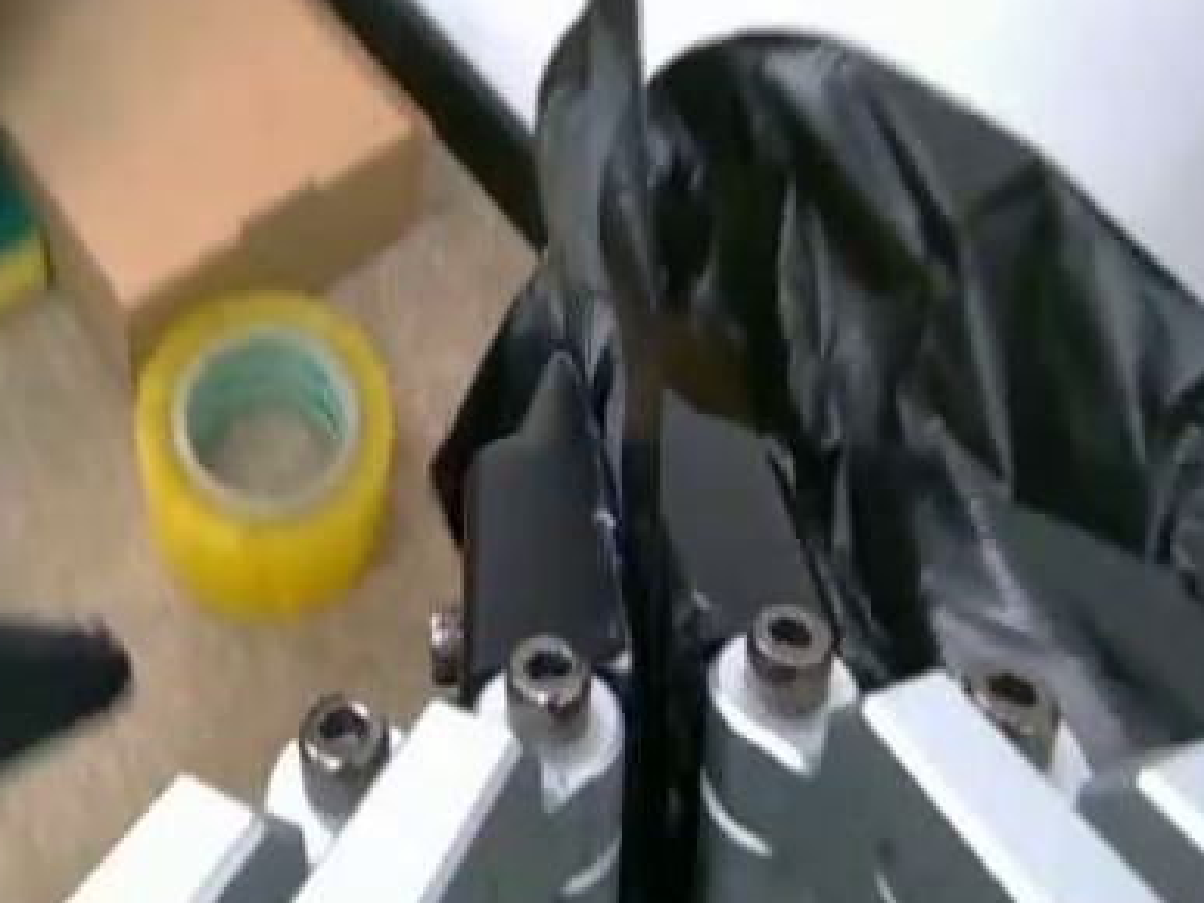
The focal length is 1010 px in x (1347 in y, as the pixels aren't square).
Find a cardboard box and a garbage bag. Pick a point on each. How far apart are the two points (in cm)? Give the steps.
Cardboard box: pixel (203, 132), depth ≈ 53.5 cm
Garbage bag: pixel (804, 247), depth ≈ 18.8 cm
Offset in the image plane ≈ 22.7 cm
Depth offset = 53.5 − 18.8 = 34.7 cm
Total distance = √(offset in the image plane² + depth offset²) = √(22.7² + 34.7²) = 41.5 cm
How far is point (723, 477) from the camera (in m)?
0.112
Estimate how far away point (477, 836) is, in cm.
7.1
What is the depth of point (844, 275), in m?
0.186
